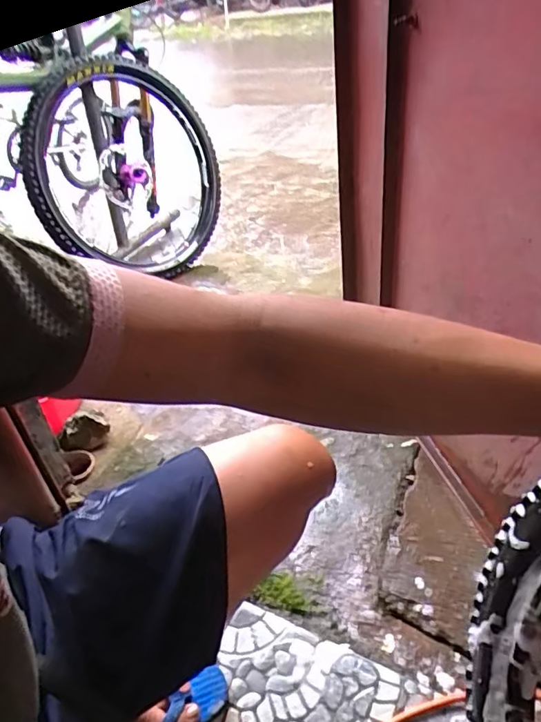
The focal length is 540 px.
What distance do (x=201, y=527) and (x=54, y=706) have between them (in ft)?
0.608

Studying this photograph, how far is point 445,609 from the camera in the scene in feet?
2.730

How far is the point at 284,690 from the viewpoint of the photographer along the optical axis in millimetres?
738

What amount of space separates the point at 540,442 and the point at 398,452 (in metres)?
0.406

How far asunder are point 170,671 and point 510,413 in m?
0.418

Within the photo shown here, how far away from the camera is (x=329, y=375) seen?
316 millimetres

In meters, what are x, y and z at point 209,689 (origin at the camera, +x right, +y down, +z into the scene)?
(-0.083, 0.448, 0.731)

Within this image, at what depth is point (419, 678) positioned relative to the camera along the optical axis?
74.9 cm

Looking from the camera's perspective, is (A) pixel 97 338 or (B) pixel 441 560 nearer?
(A) pixel 97 338

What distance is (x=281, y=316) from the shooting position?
321 millimetres

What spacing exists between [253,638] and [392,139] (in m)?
0.840

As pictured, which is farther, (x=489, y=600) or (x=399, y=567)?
(x=399, y=567)

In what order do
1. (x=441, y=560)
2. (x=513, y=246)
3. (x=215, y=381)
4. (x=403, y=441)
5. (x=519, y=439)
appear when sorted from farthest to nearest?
(x=403, y=441) > (x=441, y=560) > (x=519, y=439) > (x=513, y=246) > (x=215, y=381)

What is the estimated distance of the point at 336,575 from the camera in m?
0.902

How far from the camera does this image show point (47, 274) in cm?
27.9

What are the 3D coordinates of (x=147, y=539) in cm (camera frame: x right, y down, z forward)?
(-12.0, 17.4, 52.3)

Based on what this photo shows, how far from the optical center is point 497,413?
30.6 cm

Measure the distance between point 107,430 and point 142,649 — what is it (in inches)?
29.31

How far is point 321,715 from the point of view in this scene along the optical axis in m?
0.712

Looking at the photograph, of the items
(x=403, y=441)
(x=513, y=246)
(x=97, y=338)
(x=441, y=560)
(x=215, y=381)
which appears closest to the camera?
(x=97, y=338)

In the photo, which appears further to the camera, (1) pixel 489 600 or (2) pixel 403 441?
(2) pixel 403 441

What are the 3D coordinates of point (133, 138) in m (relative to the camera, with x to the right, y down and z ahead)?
(-0.488, -0.793, 1.908)

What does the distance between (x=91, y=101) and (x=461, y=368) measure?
159.3cm
